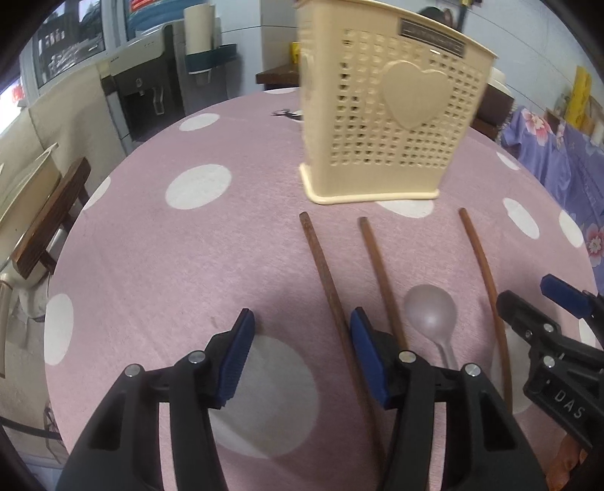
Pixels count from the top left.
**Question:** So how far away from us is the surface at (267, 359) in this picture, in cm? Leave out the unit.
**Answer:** 11.3

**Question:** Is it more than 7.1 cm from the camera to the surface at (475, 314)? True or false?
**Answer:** True.

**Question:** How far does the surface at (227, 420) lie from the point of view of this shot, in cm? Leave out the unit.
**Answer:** 9.2

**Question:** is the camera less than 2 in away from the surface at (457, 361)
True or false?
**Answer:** False.

